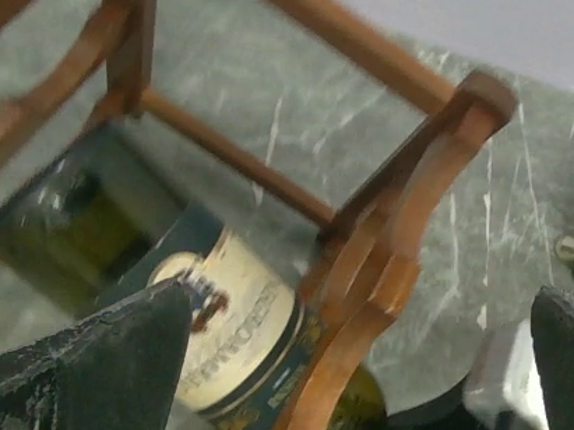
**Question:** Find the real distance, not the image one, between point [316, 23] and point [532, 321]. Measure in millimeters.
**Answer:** 217 mm.

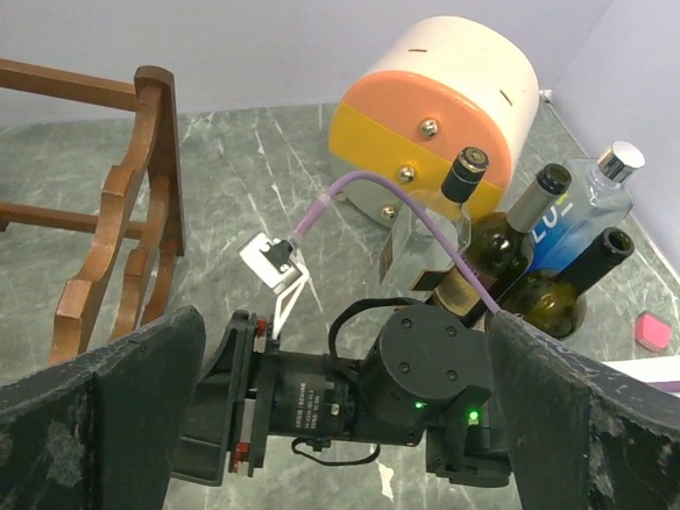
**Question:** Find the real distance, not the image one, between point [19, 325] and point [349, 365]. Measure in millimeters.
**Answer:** 410 mm.

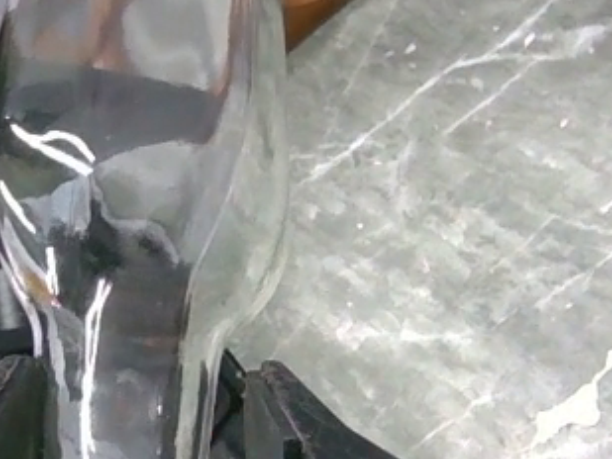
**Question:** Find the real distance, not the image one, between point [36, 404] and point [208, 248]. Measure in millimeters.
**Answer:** 37 mm.

